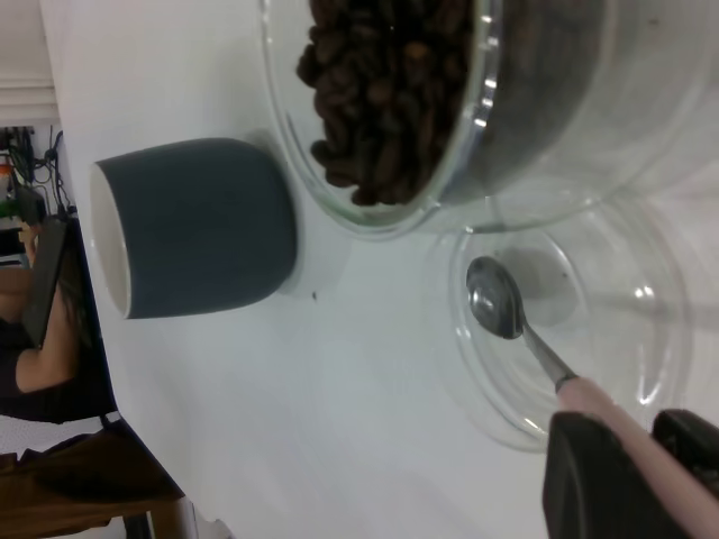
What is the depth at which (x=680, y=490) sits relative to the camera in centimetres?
11.4

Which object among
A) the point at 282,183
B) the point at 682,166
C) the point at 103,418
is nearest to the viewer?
the point at 682,166

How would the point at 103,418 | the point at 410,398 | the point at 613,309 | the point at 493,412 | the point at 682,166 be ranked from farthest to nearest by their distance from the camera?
the point at 103,418 > the point at 410,398 > the point at 493,412 > the point at 613,309 > the point at 682,166

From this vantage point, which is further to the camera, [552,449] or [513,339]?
[513,339]

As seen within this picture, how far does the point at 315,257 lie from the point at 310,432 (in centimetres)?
11.3

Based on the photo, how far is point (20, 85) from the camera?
2.928 ft

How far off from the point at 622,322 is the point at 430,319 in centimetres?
9.1

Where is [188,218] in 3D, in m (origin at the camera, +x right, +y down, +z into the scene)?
(-0.079, -0.028, 0.325)

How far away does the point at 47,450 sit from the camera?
2081 millimetres

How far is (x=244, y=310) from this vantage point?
45.2 centimetres

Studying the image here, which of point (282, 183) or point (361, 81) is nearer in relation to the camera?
point (361, 81)

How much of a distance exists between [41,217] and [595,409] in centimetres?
191.5

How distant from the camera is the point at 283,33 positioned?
0.17m

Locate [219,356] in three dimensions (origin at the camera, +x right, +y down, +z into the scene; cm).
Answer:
(-10.2, 6.1, 51.8)

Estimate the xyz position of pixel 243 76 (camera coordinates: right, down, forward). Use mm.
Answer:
(-62, -112, 383)

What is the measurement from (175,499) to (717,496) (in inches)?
88.14

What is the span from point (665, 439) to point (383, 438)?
21.6 cm

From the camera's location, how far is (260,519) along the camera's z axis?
20.29 inches

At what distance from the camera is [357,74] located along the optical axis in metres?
0.16

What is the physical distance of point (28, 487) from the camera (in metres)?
1.89

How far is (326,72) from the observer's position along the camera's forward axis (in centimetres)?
16.2

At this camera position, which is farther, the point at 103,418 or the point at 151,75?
the point at 103,418

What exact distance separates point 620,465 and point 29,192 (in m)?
2.06
